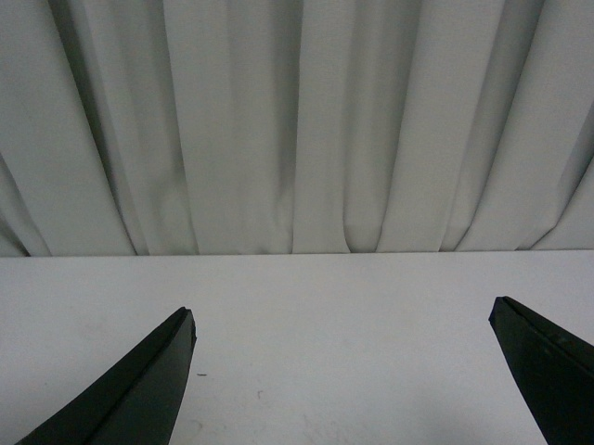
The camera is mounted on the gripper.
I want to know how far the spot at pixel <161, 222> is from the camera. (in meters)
0.536
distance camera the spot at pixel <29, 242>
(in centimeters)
55.7
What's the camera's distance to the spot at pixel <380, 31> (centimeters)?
38.2
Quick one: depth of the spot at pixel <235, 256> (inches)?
22.4
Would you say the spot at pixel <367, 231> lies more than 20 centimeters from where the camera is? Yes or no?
Yes
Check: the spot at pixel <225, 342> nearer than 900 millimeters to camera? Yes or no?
Yes
